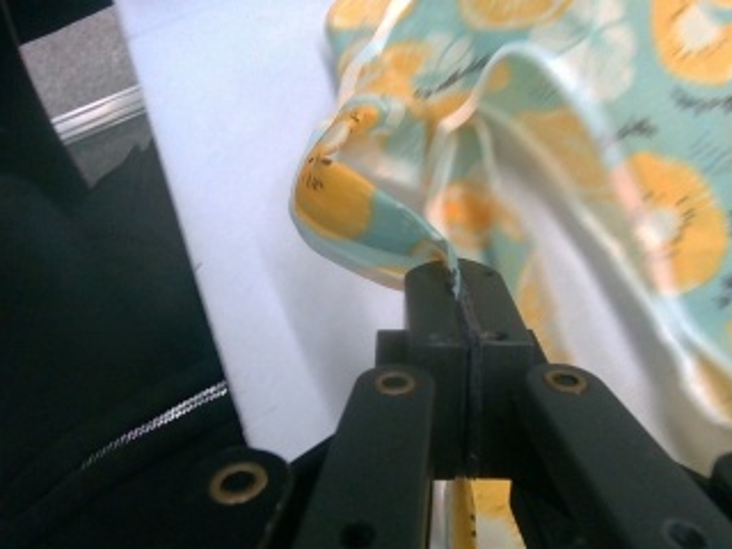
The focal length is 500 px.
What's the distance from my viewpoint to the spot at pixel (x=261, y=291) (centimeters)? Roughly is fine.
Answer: 19 centimeters
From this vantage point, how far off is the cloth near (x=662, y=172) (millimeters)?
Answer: 156 millimeters
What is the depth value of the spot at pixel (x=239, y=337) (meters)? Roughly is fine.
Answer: 0.18 meters
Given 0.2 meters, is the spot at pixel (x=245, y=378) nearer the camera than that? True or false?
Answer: true
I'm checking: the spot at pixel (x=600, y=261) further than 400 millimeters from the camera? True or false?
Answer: false
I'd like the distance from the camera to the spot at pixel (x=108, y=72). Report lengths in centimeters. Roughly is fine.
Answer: 121 centimeters
